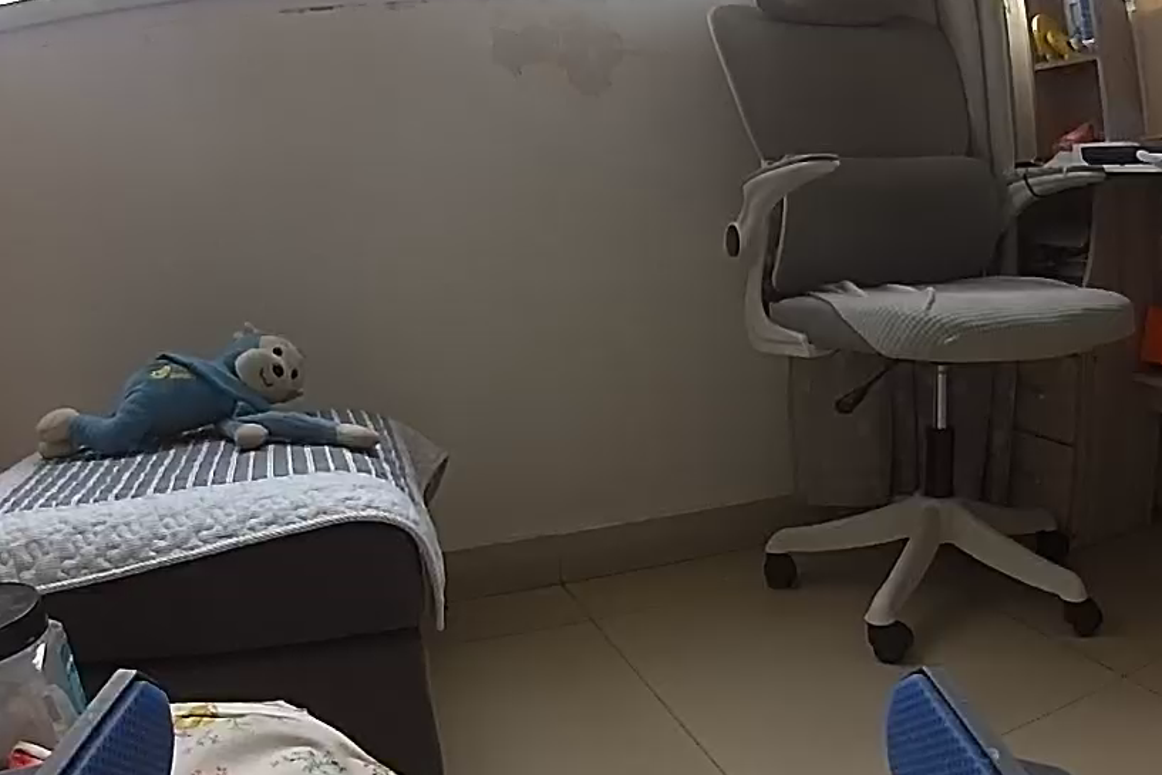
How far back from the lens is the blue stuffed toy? 107.8 centimeters.
